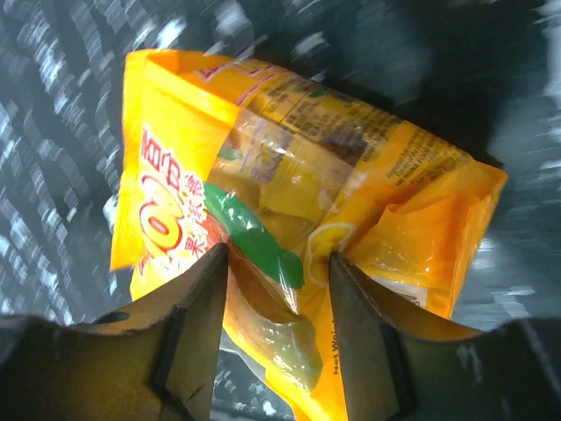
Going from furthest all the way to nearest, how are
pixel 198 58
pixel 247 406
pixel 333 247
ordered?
pixel 247 406 → pixel 198 58 → pixel 333 247

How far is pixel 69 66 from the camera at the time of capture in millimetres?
238

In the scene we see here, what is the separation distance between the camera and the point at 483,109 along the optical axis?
14.2cm

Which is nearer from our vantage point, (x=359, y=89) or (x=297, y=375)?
(x=297, y=375)

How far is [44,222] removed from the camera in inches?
12.92

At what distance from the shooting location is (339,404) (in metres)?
0.133

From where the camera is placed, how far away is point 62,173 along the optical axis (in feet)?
0.940

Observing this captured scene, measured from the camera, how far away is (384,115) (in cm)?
14.4

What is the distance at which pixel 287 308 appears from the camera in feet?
0.435

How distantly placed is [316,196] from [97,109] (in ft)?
0.639

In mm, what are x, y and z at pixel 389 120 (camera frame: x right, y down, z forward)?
(45, -37, 141)

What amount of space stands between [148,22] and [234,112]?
0.114m

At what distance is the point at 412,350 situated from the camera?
55mm

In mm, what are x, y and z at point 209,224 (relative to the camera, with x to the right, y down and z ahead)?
(-29, 6, 141)

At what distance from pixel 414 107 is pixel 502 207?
0.060m

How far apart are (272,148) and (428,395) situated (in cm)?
9.2

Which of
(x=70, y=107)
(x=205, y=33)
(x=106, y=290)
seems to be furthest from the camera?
(x=106, y=290)

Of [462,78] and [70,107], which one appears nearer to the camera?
[462,78]

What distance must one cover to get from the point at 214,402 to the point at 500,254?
278 millimetres

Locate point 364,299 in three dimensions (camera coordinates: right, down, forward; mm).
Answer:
(22, 24, 90)

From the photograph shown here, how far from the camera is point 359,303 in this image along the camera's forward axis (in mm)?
93

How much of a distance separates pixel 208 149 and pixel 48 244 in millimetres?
294

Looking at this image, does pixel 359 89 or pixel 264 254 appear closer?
pixel 264 254
